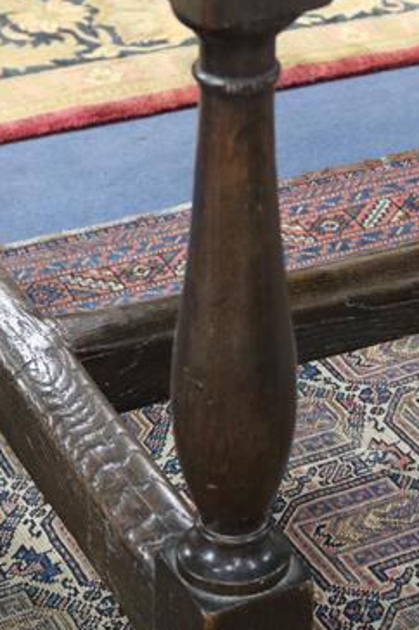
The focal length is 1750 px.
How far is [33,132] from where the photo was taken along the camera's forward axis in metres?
2.56

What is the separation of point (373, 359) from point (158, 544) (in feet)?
2.19

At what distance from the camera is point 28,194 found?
241 centimetres

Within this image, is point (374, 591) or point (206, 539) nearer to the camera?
point (206, 539)

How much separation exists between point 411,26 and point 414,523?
1369 mm

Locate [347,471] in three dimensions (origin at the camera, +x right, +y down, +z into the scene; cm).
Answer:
(14, 16, 184)

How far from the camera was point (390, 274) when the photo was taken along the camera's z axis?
5.87ft

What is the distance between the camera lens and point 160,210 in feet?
7.74

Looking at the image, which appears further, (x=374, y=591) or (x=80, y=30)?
(x=80, y=30)

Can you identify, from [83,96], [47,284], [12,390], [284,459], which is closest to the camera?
[284,459]

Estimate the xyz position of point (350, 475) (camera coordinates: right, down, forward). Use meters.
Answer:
(0.15, 0.17, 1.84)

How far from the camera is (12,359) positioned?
64.1 inches

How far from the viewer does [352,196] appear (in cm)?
237

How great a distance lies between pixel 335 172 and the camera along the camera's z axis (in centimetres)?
243

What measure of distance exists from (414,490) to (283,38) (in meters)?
1.22

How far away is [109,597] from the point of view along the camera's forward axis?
1670 mm

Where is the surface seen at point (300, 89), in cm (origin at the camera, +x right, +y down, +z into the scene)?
(14, -35, 273)

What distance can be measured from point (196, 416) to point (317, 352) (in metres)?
0.52

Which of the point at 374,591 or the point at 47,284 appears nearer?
the point at 374,591

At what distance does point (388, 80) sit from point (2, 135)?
0.63 meters

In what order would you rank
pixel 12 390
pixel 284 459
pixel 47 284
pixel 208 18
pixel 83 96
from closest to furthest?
1. pixel 208 18
2. pixel 284 459
3. pixel 12 390
4. pixel 47 284
5. pixel 83 96

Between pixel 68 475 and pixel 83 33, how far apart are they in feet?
4.95

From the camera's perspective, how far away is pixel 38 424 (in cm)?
156
